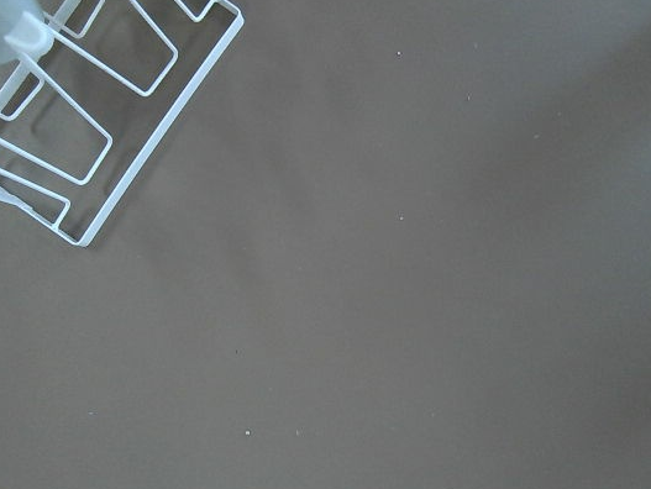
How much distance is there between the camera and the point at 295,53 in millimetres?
464

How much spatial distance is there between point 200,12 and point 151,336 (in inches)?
10.27

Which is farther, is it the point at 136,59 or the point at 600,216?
the point at 136,59

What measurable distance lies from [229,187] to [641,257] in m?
0.319

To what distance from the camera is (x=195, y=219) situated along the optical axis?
453 millimetres

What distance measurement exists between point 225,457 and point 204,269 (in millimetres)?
143

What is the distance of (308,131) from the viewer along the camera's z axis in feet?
1.499

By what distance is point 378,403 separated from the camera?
16.83 inches

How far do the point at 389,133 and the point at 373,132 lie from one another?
1.3cm

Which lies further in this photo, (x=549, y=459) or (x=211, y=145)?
(x=211, y=145)

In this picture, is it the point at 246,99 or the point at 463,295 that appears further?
the point at 246,99

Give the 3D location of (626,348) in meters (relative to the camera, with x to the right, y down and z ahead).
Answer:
(0.222, 0.077, 0.422)

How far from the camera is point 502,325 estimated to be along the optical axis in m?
0.429

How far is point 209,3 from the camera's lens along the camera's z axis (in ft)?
1.526

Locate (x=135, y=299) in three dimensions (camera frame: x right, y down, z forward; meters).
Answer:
(-0.149, 0.043, 0.449)

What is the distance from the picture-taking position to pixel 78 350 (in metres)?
0.447

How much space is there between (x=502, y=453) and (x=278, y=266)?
0.216 meters

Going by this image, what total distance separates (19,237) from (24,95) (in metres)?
0.115

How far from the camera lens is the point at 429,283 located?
0.436 meters

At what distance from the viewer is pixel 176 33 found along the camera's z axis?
1.544 ft

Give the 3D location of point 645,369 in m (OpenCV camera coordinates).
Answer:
(0.234, 0.092, 0.419)
